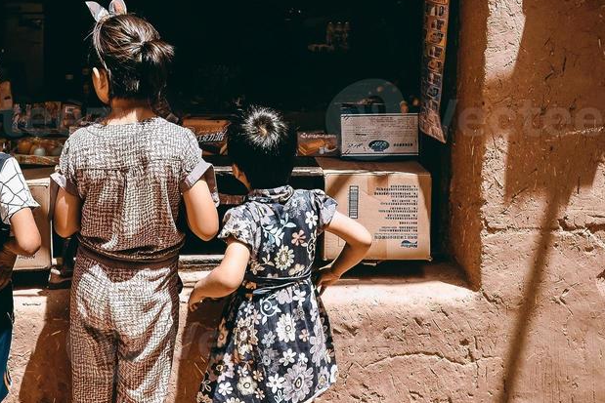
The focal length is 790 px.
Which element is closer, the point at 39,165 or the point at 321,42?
the point at 39,165

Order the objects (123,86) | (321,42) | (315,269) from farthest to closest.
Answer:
(321,42)
(315,269)
(123,86)

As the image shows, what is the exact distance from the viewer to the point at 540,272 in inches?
128

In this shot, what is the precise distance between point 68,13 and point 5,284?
87.2 inches

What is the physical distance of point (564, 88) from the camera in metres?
3.15

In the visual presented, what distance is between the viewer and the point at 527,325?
329 cm

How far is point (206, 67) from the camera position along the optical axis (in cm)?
425

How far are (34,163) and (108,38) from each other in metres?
1.15

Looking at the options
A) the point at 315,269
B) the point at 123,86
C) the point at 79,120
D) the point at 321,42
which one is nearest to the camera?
the point at 123,86

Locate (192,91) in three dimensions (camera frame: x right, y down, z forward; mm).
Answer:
(-600, -598, 4198)

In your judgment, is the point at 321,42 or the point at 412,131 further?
the point at 321,42

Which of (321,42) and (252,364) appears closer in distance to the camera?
(252,364)

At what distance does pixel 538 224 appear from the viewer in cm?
323

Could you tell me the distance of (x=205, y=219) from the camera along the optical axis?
8.49 feet

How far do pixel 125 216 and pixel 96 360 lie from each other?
54 cm

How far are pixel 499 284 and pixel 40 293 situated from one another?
1.81 meters

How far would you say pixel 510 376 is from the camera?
3.31 meters

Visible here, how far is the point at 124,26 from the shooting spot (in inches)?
95.8

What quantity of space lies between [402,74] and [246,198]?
4.05ft

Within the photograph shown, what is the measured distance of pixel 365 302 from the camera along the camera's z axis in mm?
3174

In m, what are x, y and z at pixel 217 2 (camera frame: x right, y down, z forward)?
(-0.50, -1.18, 4.56)

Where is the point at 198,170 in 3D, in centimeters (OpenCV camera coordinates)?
(-34, -10, 257)

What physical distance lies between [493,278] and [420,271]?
1.01 feet
